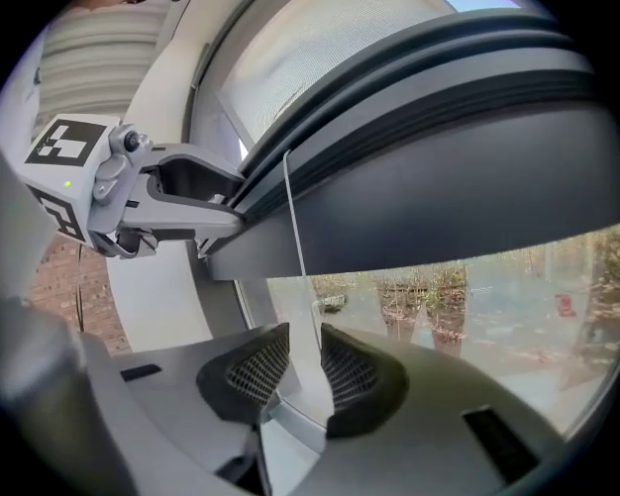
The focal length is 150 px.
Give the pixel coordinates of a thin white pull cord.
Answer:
(294, 224)

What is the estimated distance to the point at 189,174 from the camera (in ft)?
0.385

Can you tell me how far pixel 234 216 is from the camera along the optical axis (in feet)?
0.380

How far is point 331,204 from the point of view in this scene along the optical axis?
93mm

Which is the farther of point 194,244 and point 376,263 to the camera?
point 194,244

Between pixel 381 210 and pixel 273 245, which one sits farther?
pixel 273 245

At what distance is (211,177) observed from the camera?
12.6 cm

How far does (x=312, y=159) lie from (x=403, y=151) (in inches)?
1.92

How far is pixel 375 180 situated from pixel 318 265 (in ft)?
0.224

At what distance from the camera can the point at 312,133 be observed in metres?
0.081

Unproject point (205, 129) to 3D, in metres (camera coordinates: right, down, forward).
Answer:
(-0.374, -0.433, 0.391)

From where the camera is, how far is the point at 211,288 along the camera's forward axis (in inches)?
15.11

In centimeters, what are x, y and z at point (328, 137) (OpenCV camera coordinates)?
(1.0, -5.9, 6.9)

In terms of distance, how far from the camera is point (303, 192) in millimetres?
104

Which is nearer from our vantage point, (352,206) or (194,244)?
(352,206)

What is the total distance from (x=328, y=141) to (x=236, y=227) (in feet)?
0.312

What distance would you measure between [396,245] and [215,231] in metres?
0.127

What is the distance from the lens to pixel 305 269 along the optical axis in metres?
0.119
